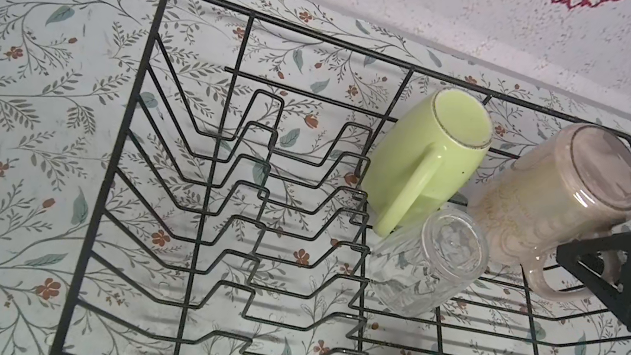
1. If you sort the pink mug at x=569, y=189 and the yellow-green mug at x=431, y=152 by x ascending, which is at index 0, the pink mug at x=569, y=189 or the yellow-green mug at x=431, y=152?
the yellow-green mug
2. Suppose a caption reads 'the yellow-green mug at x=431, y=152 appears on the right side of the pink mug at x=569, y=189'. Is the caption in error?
yes
